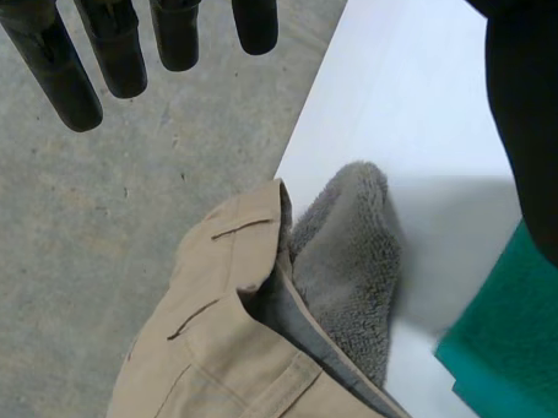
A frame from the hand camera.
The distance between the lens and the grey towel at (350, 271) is 260 mm.
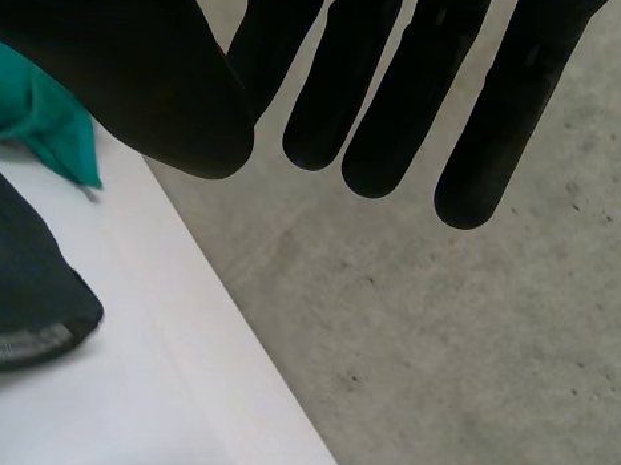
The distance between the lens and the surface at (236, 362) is 609 mm.
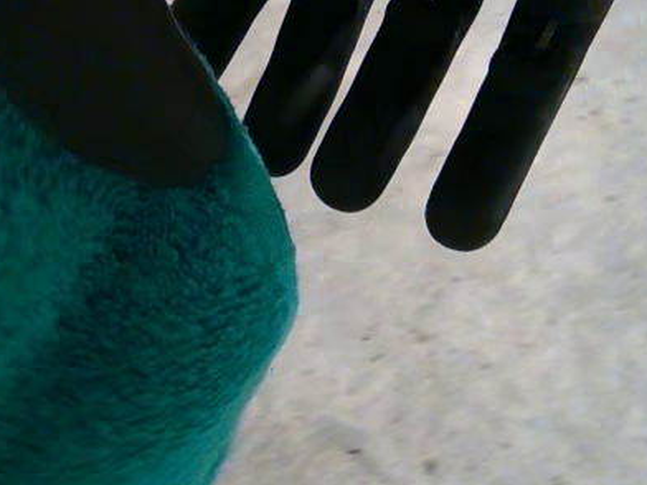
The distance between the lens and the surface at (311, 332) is 587 mm.
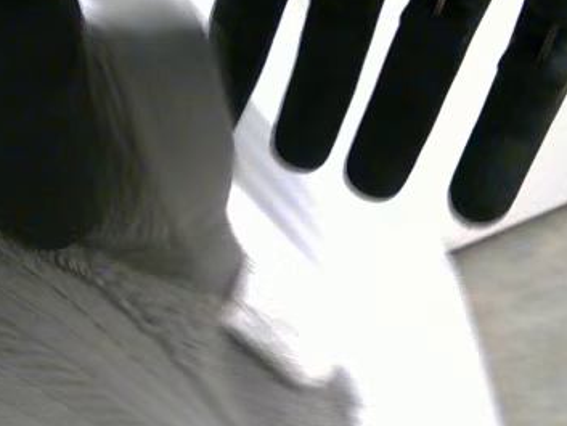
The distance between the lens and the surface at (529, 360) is 721 mm.
